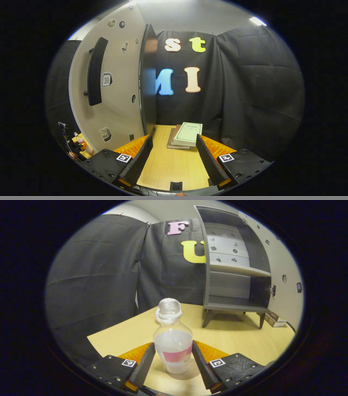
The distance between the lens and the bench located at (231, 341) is 25.6 cm.
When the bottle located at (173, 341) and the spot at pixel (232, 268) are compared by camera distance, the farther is the spot at pixel (232, 268).
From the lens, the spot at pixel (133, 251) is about 84.3 cm away.
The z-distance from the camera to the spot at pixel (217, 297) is 51.4 cm.
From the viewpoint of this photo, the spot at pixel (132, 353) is 9.0 cm away.
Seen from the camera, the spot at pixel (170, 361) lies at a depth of 11.0 cm.
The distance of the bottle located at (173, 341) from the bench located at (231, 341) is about 31.2 cm.
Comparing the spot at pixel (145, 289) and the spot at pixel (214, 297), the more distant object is the spot at pixel (145, 289).
